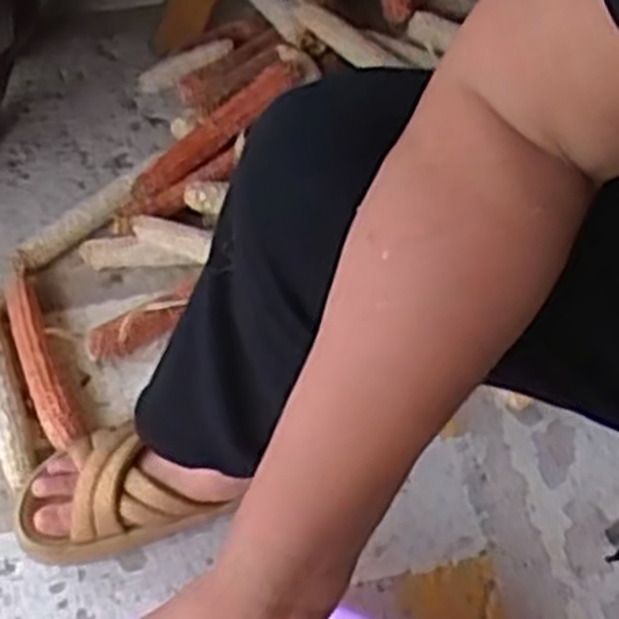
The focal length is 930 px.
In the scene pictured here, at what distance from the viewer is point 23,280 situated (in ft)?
3.052

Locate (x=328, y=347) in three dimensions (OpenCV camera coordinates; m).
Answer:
(0.007, 0.015, 0.357)

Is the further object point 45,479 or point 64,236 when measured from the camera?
point 64,236

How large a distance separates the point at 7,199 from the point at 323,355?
717 mm

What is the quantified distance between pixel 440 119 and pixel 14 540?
60.4 cm

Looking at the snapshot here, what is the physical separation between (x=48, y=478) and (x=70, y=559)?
2.69 inches

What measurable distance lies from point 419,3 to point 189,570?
667 mm

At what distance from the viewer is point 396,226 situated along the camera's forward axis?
1.147ft

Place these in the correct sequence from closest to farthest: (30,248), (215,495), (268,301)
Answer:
(268,301), (215,495), (30,248)

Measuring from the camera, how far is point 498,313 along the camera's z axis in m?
0.354

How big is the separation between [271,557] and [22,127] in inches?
31.90

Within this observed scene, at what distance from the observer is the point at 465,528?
0.794m

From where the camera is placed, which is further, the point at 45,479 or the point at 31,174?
the point at 31,174

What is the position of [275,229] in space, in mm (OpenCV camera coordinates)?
(-15, -36, 431)

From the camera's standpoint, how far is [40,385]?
0.840m

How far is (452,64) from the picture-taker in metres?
0.357

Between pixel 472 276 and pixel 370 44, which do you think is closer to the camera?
pixel 472 276

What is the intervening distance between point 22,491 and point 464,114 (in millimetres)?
580

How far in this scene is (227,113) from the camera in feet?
3.116

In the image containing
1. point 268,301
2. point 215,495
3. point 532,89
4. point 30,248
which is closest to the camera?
point 532,89

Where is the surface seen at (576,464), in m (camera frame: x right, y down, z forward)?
(0.240, 0.139, 0.816)

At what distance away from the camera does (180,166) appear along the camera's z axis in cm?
93.9

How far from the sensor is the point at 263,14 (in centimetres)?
107.2
